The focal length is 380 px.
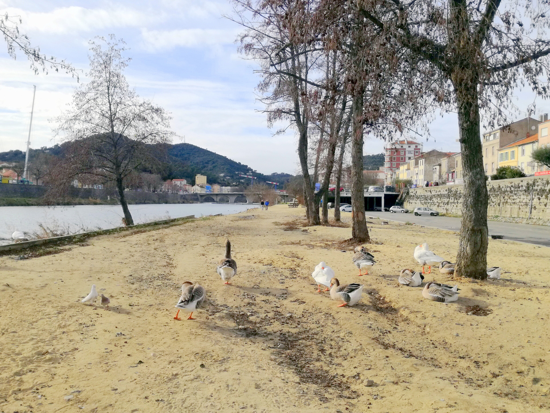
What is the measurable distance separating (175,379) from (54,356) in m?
1.49

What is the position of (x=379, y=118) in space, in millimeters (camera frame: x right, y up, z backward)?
(2224, 1867, -8109)

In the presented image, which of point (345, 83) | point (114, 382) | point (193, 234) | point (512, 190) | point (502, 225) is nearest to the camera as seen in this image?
point (114, 382)

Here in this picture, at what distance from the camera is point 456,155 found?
78312 mm

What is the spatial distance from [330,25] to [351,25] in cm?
54

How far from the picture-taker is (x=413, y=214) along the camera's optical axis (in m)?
49.2

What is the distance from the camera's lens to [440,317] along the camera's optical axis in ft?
18.8

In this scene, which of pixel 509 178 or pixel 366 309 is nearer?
pixel 366 309

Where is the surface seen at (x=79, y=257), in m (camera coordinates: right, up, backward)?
(-5.13, -1.33, -10.05)

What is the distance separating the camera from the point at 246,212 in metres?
55.1

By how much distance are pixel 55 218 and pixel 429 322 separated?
2884cm

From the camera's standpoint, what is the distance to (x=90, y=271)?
8.39m

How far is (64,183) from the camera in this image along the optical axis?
20531 mm

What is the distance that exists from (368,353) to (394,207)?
5806 cm

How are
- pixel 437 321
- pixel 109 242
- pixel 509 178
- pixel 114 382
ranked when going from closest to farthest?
pixel 114 382
pixel 437 321
pixel 109 242
pixel 509 178

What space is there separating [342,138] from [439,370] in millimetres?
18662

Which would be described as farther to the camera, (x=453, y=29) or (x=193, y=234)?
(x=193, y=234)

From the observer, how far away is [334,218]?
3094cm

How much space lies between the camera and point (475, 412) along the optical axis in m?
3.26

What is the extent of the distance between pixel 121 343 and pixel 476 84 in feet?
23.3

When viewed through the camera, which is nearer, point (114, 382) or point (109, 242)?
point (114, 382)

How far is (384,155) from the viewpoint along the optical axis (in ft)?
61.6

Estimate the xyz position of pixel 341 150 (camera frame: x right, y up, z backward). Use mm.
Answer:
(4124, 3462, -23656)
